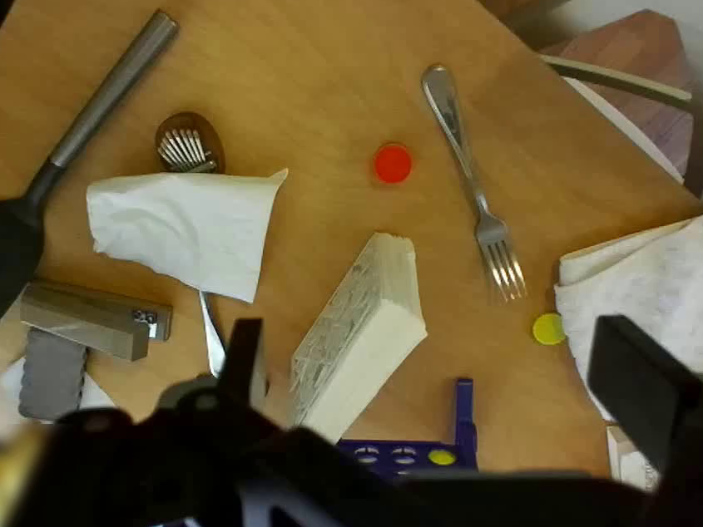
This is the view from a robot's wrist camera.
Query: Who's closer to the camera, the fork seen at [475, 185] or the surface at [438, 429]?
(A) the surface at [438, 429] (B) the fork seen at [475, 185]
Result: B
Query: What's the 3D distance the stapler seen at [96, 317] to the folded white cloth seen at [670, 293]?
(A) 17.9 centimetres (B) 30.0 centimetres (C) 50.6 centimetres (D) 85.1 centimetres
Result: C
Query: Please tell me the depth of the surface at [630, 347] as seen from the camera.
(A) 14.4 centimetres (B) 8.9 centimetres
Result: A
